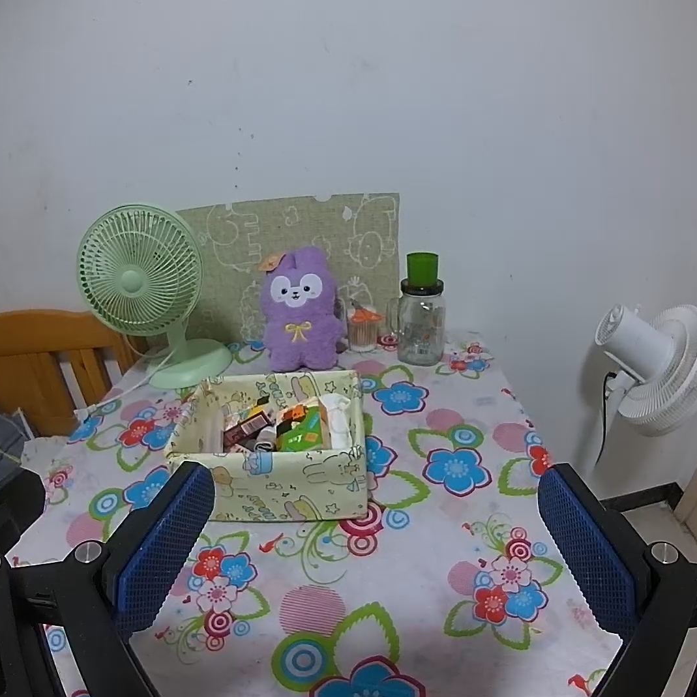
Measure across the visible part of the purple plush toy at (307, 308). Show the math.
Physical size ~ 12.7 cm
Edges: (263, 312), (333, 306)
Size in pixels = sqrt((333 - 263)**2 + (312 - 306)**2) = 70 px
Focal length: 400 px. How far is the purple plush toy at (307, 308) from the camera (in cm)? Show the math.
Distance from the camera = focal length * physical size / size in pixels = 400 * 12.7 / 70 = 72.6 cm
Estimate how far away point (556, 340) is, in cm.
84.6
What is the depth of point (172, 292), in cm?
55.3
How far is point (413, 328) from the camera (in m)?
0.676
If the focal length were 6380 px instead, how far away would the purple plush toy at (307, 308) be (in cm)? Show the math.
Distance from the camera = focal length * physical size / size in pixels = 6380 * 12.7 / 70 = 1157.5 cm
